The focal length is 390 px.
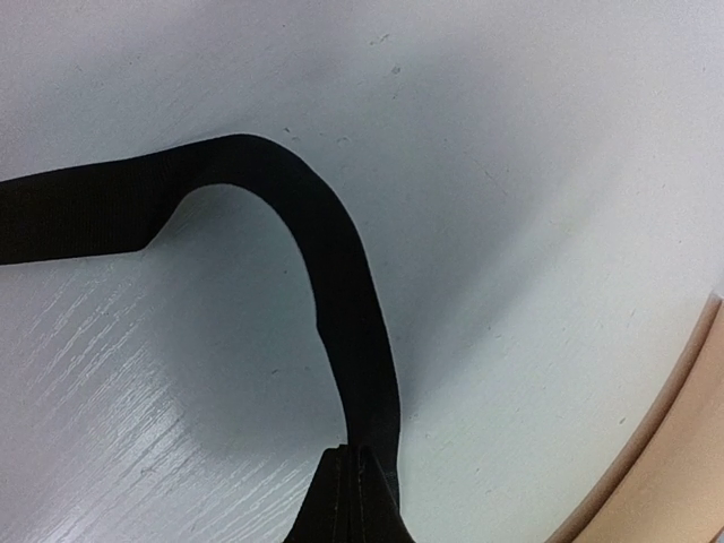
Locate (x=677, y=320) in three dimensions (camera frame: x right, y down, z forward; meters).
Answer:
(0.186, 0.032, 0.165)

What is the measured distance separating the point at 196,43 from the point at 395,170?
0.227ft

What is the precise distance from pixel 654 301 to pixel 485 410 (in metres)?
0.11

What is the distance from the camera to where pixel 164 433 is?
0.10 metres

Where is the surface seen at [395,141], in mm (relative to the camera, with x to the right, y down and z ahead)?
(13, -36, 109)

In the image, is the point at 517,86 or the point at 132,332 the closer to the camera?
the point at 132,332

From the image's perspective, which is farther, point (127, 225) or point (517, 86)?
point (517, 86)

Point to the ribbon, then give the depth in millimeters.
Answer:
(339, 283), 110 millimeters

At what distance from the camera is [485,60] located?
4.45 inches

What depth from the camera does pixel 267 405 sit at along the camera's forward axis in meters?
0.11

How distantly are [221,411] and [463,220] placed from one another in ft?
0.31

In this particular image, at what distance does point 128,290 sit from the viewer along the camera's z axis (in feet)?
0.31

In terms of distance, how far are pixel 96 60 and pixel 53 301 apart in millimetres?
71

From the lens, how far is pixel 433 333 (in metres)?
0.12

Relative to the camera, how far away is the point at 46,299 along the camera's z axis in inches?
3.48

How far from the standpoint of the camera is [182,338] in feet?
0.33

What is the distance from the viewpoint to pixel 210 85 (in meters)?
0.09
